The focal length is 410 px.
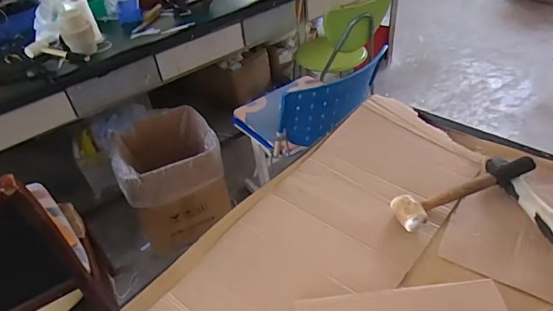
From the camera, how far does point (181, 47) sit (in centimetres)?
175.4

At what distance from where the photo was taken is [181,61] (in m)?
1.800

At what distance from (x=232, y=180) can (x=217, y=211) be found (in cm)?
28.8

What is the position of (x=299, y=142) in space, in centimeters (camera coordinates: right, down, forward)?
(7.8, -4.6, 141.1)

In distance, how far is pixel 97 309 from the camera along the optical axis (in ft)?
3.446

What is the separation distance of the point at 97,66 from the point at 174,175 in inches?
20.07

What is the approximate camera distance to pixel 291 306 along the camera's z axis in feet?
1.992

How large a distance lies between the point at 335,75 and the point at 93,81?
1.112m

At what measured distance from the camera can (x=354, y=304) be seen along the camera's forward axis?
1.885 ft

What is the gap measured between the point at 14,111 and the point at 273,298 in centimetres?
134.3

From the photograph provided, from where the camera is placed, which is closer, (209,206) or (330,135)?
(330,135)

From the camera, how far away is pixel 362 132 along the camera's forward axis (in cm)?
87.1

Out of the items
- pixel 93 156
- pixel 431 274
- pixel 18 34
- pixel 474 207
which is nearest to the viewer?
pixel 431 274

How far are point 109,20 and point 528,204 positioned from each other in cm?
177.8

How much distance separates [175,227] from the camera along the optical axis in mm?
1648

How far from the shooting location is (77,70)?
150.7cm

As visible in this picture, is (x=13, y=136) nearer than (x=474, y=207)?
No

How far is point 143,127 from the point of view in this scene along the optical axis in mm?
1731

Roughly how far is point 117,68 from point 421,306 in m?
1.431

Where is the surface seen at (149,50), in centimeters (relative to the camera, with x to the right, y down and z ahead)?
(-51.8, -43.0, 166.4)

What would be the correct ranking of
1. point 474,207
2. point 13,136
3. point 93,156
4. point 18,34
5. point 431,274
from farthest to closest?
point 93,156
point 18,34
point 13,136
point 474,207
point 431,274

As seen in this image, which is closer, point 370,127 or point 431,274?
point 431,274

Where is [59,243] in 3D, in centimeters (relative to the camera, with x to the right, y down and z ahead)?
(-48.9, 19.9, 92.0)
